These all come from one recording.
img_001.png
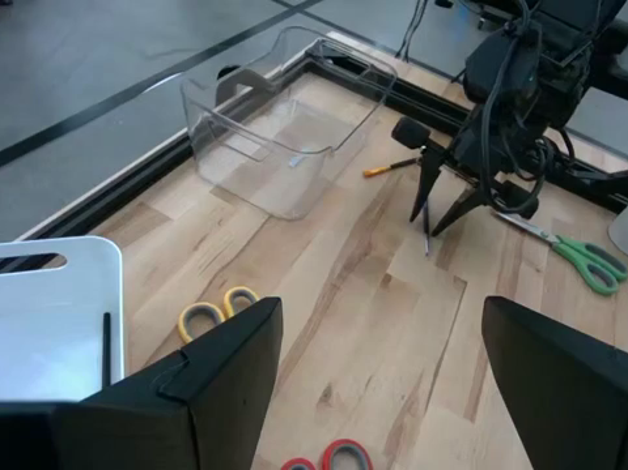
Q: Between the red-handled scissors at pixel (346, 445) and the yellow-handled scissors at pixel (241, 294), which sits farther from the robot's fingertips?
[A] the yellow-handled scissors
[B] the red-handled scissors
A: A
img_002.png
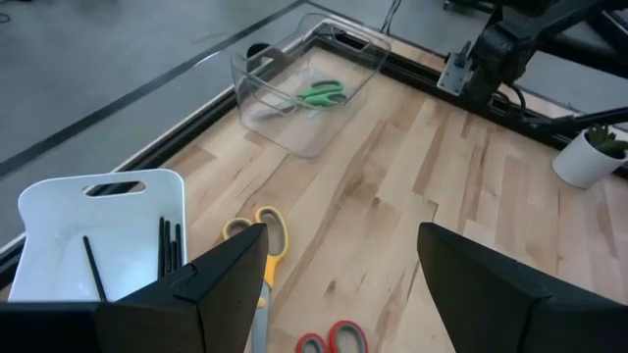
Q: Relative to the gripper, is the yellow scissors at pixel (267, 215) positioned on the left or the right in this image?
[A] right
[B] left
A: B
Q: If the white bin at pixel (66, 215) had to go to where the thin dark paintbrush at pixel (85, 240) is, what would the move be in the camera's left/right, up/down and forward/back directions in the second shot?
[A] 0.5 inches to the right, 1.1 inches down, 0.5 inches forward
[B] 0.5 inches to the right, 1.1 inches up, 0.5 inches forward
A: A
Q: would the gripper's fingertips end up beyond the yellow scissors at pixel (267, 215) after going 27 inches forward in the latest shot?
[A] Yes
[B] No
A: A
